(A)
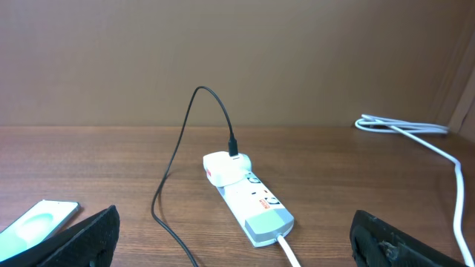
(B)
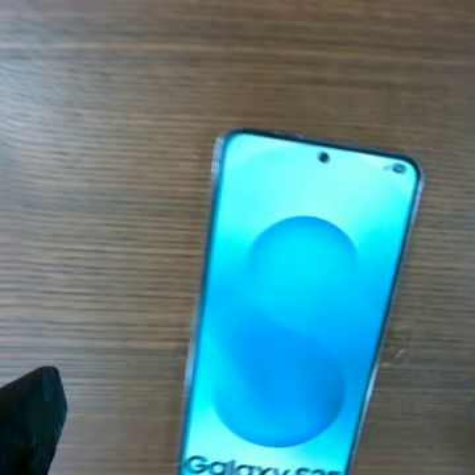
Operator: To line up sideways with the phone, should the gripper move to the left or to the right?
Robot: right
